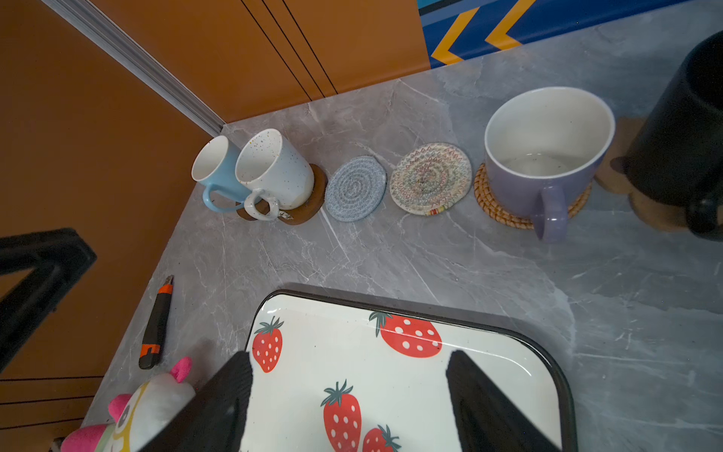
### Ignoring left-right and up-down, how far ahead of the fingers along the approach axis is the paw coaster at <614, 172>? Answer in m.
0.177 meters

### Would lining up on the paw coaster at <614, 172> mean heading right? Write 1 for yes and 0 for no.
1

